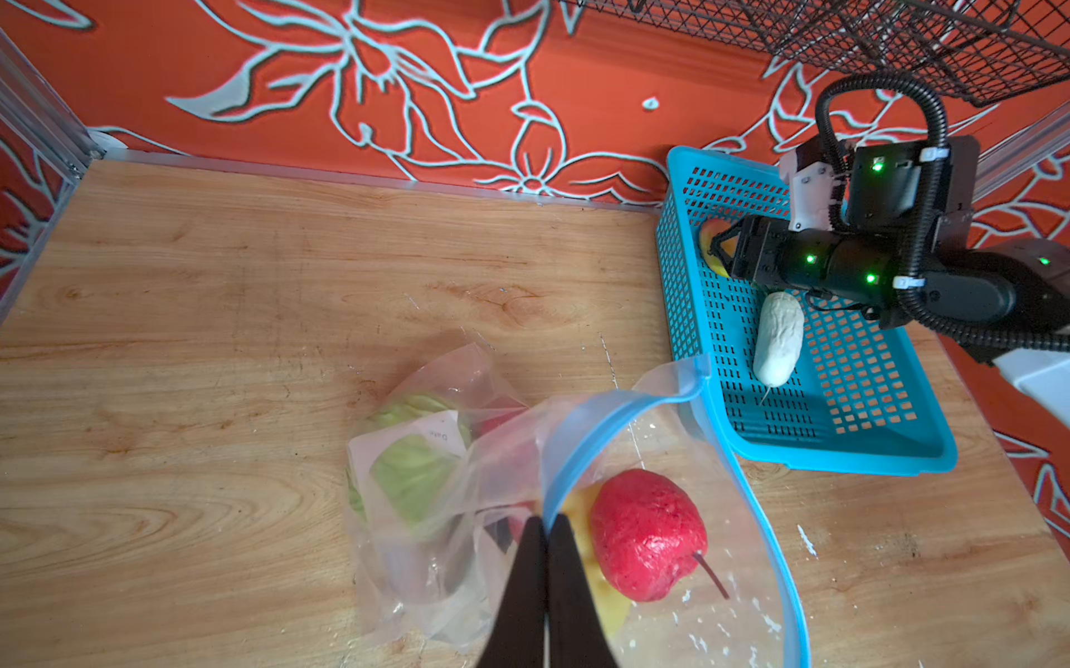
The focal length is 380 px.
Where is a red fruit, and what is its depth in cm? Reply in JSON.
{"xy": [648, 530], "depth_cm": 18.1}
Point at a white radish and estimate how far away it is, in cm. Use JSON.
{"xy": [782, 318], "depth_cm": 46.5}
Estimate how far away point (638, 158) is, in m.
0.513
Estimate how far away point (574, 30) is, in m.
0.375
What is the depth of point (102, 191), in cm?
38.1
